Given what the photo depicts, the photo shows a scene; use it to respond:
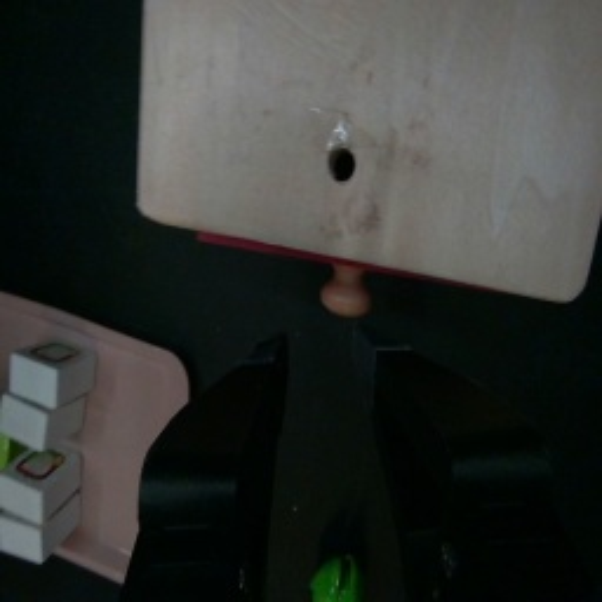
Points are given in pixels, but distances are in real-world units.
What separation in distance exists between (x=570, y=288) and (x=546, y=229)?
0.58 inches

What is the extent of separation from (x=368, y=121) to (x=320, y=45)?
2.3 centimetres

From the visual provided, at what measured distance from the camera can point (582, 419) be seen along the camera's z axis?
0.214 meters

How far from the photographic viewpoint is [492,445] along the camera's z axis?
72 millimetres

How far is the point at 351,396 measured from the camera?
0.782 ft

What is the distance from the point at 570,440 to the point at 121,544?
32.0 centimetres

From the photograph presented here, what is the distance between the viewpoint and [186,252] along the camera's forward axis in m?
0.247

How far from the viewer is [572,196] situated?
10.5 cm

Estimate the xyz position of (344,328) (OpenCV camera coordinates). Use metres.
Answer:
(0.026, 0.014, 0.234)

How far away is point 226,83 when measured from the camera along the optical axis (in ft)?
0.404

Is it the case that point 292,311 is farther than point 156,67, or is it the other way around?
point 292,311

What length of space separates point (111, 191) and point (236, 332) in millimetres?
112

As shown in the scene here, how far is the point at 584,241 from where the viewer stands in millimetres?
105

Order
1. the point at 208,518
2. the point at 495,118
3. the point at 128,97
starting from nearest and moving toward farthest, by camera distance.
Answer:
1. the point at 208,518
2. the point at 495,118
3. the point at 128,97

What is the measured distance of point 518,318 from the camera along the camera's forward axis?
0.217m

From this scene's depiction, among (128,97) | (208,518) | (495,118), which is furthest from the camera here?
(128,97)

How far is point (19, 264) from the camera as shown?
272 mm

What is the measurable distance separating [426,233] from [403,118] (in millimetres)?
27

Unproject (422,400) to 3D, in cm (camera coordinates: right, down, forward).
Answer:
(2.8, 1.8, 8.7)

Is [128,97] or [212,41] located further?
[128,97]

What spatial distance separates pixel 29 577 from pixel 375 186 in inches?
15.10

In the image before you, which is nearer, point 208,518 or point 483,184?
point 208,518

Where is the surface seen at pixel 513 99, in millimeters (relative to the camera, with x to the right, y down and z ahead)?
(61, -43, 106)
